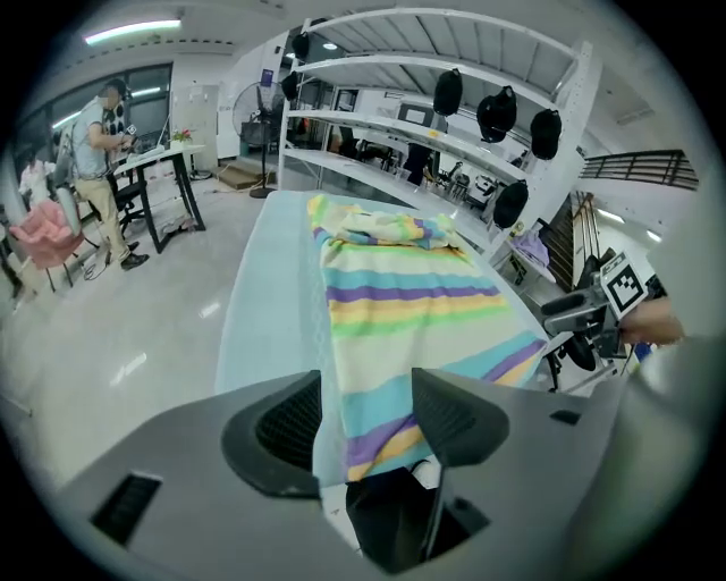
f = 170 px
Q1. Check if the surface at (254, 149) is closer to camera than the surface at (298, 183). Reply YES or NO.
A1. NO

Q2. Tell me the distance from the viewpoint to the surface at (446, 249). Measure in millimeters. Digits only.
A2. 431

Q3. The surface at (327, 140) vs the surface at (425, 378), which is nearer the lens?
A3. surface at (425, 378)

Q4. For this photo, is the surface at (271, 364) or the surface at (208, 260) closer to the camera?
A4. surface at (271, 364)

